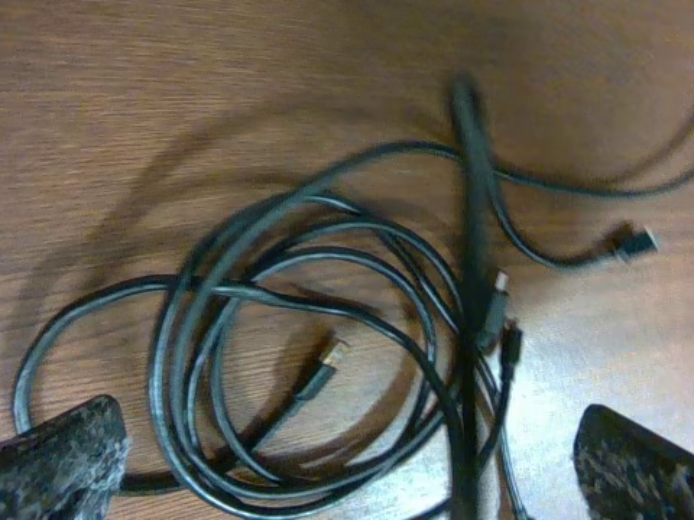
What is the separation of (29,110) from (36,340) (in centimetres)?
8.2

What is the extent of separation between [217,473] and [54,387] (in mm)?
72

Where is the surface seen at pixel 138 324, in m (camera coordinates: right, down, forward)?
(-0.082, 0.025, 0.187)

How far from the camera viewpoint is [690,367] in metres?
0.33

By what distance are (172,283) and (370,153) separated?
4.05 inches

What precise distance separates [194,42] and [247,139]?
41 millimetres

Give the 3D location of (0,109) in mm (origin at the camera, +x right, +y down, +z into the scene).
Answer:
(-119, -52, 163)

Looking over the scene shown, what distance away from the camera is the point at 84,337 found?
0.593 feet

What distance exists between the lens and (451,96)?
0.751 feet

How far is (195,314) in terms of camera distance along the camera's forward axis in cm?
18.7

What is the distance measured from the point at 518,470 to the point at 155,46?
0.28 metres

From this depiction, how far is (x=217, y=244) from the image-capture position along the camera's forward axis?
0.635 ft

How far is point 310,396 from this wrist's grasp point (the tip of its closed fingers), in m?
0.12

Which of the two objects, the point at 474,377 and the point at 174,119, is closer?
the point at 174,119

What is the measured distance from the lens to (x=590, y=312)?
0.28 meters

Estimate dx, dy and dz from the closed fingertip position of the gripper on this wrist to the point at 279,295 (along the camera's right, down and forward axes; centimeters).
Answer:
(-3.0, -1.9, 10.6)

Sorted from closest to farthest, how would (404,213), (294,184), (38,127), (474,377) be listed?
1. (38,127)
2. (294,184)
3. (404,213)
4. (474,377)

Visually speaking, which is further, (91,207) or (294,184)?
(294,184)

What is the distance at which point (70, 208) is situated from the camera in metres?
0.17

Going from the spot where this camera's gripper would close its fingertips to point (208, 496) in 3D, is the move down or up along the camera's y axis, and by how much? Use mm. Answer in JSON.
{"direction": "down", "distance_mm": 63}

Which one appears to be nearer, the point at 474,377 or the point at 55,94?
the point at 55,94

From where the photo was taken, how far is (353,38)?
0.680ft

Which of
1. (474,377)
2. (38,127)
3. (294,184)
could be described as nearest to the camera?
(38,127)

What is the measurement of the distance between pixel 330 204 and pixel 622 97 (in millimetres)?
197

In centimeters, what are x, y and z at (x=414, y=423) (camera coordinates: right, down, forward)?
(3.4, 8.3, 23.7)

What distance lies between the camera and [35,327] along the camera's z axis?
0.17m

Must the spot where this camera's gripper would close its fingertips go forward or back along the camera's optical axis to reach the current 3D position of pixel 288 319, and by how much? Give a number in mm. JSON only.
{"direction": "forward", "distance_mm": 116}
